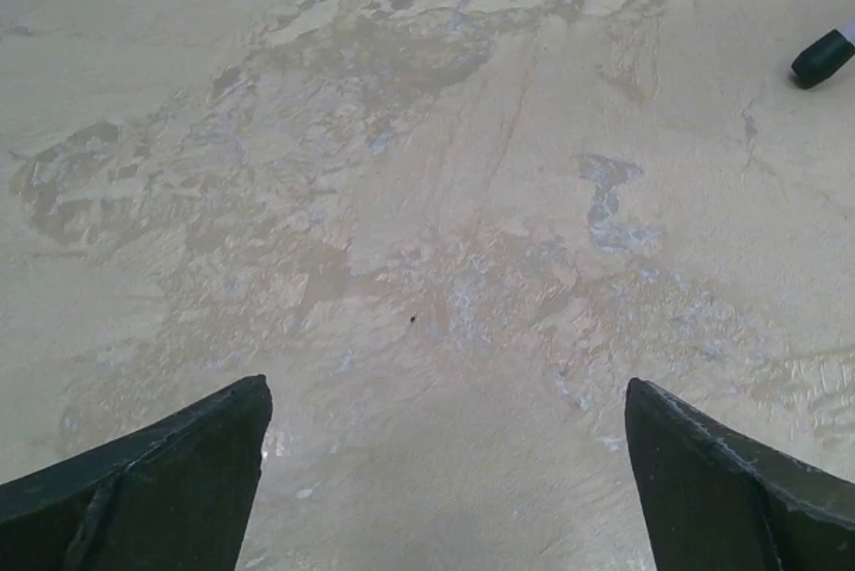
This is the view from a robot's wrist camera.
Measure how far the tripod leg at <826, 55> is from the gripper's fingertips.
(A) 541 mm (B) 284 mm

B

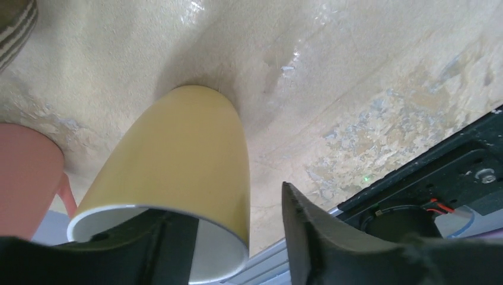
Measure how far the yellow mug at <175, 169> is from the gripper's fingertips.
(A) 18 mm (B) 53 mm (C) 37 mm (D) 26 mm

B

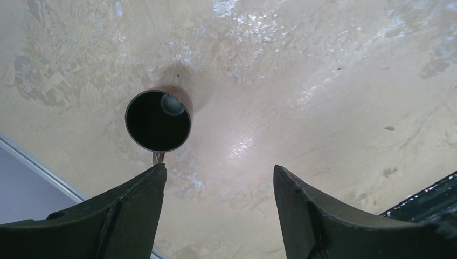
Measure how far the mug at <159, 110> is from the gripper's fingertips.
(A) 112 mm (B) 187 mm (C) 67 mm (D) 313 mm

B

